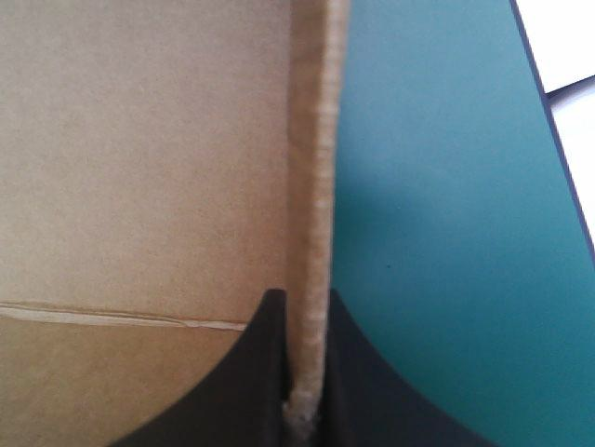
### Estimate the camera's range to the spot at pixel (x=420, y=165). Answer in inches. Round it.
7 inches

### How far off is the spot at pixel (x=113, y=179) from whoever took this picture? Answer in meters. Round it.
0.18 meters

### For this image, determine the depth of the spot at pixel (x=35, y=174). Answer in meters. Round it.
0.18 meters

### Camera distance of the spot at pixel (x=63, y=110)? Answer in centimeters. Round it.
17 centimeters

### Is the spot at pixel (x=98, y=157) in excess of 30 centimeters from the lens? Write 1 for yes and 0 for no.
0

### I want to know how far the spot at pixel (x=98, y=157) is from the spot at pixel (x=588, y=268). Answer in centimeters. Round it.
19 centimeters

